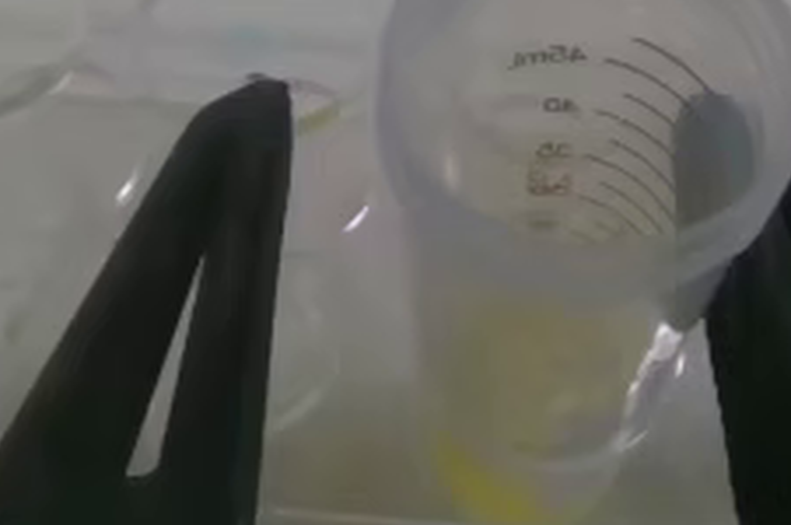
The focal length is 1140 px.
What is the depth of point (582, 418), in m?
0.136
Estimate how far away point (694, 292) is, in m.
0.110
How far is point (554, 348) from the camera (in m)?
0.118
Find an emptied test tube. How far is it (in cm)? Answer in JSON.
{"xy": [593, 71], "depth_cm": 12.6}
